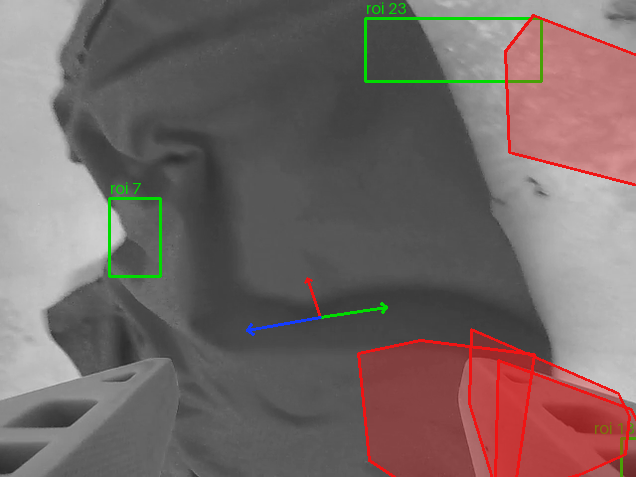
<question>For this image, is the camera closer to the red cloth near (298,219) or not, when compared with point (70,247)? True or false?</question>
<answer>True</answer>
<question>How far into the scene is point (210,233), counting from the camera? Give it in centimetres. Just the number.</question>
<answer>18.0</answer>
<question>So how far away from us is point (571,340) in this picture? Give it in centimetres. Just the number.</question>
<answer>17.3</answer>
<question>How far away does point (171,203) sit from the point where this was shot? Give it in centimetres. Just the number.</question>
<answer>17.8</answer>
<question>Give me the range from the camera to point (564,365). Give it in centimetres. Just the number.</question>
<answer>17.6</answer>
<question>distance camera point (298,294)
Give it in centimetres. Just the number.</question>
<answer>17.4</answer>
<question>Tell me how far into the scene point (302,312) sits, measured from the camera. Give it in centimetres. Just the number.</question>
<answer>17.6</answer>
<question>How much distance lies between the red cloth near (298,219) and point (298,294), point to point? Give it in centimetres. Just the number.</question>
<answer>3.4</answer>
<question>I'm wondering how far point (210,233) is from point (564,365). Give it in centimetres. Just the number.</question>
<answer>17.2</answer>
